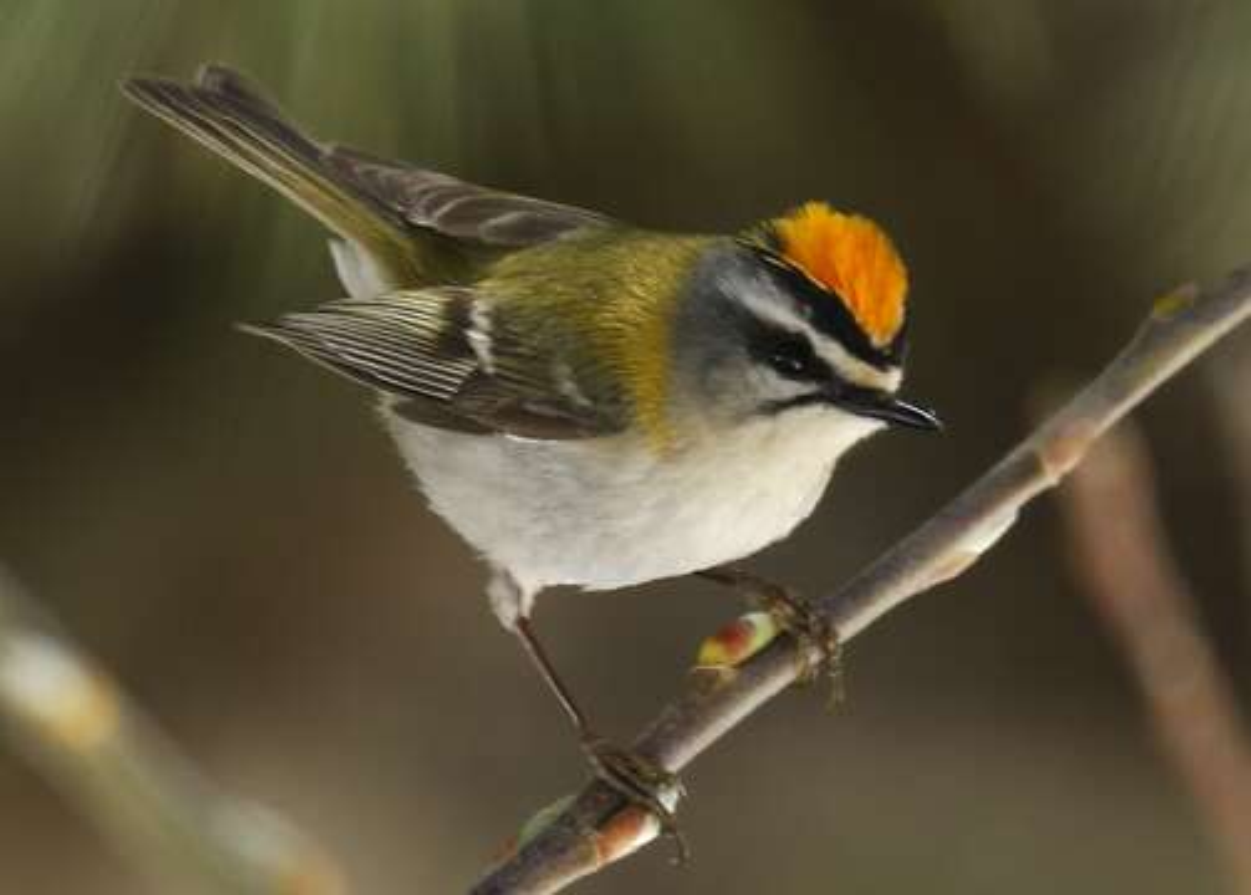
<question>need width of the small bird
Answer in inches. Return JSON.</question>
<answer>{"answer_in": 1.5}</answer>
<question>How far away from the viewer does the small bird sit, in inches? Return JSON.</question>
<answer>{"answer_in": 11.1}</answer>
